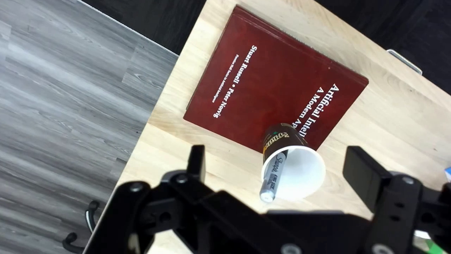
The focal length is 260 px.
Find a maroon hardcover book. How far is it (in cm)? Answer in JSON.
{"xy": [273, 77], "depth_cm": 40.9}
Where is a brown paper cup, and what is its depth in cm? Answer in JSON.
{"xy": [285, 139], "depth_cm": 37.0}
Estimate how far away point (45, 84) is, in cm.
136.2
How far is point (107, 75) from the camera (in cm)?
133.8
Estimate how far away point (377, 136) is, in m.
0.496
